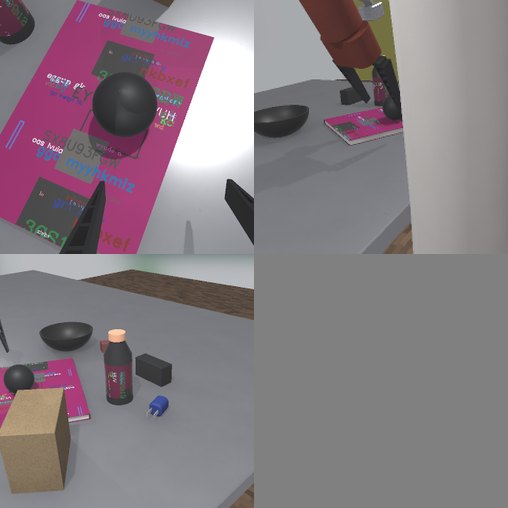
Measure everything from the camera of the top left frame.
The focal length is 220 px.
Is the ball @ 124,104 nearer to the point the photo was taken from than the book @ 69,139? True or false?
true

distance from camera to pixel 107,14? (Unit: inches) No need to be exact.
10

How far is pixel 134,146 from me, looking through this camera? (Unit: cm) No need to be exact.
21

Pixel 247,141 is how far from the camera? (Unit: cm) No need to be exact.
21

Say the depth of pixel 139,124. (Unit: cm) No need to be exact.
18

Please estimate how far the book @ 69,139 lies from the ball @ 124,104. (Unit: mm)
83

